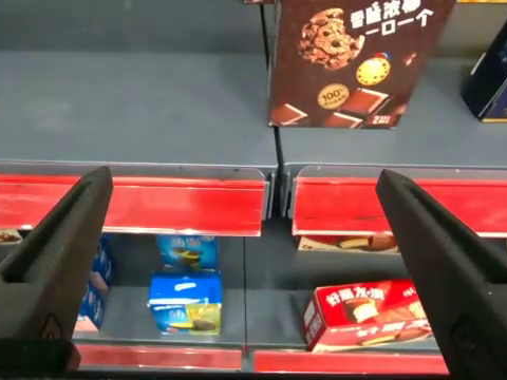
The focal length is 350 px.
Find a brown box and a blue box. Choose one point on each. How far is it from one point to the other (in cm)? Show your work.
Brown box: at (354, 43), depth ≈ 20.5 cm
Blue box: at (185, 293), depth ≈ 45.2 cm
Offset in the image plane ≈ 25.8 cm
Depth offset = 45.2 − 20.5 = 24.7 cm
Straight-line distance = √(offset in the image plane² + depth offset²) = √(25.8² + 24.7²) = 35.7 cm
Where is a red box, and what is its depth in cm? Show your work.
Position in the image: (365, 315)
Edges: (360, 282), (369, 345)
Apparent size = √((369 − 360)² + (345 − 282)²) = 64 px
True size ≈ 8.7 cm
Distance from the camera = focal length × true size / apparent size = 350 × 8.7 / 64 = 47.6 cm
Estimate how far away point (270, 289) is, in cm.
54.0
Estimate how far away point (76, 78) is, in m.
0.290
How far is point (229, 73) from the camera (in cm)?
29.0
